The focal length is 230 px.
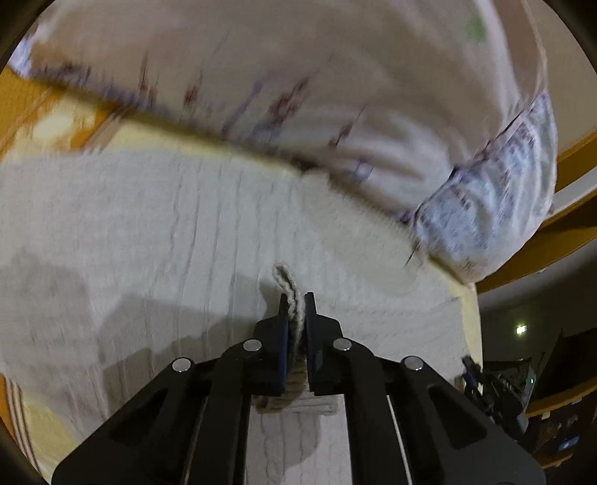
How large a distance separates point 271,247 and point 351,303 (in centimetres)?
8.1

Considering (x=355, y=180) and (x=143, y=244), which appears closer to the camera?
(x=143, y=244)

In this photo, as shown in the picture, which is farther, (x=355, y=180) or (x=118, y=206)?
(x=355, y=180)

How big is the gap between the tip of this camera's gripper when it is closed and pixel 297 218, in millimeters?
69

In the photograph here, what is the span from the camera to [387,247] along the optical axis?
24.9 centimetres

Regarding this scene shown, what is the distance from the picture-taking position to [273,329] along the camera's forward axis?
0.090 m

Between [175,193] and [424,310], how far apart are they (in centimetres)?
30.2

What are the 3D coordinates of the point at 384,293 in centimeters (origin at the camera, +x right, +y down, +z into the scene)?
(8.5, 5.0, 21.3)

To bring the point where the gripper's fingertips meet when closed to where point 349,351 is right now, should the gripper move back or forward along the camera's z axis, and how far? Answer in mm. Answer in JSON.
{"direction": "back", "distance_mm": 57}

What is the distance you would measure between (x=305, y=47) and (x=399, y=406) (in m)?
0.165

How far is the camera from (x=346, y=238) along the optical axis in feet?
0.671

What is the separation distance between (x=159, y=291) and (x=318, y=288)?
0.105 metres

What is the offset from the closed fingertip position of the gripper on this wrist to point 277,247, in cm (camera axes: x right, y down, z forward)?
(-1.3, -3.2, 2.3)

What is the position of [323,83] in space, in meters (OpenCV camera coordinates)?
(0.016, -0.099, 0.117)

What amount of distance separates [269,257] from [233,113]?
0.101m

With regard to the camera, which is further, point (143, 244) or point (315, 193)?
point (315, 193)

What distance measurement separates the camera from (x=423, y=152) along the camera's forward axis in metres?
0.181

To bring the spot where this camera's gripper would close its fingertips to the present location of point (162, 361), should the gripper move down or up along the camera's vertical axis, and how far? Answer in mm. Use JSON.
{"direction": "down", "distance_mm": 21}

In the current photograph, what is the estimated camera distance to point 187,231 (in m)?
0.118

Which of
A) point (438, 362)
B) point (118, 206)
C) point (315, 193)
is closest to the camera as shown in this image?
point (118, 206)

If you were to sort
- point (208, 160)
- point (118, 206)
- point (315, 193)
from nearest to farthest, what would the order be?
point (118, 206)
point (208, 160)
point (315, 193)

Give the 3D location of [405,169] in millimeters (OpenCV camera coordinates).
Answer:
(100, -68, 191)

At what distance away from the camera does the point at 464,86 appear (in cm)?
11.0

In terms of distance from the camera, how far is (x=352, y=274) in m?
0.193

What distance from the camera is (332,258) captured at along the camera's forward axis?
0.602ft

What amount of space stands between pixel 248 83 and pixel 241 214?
0.277 ft

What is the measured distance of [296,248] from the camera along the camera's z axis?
16.2cm
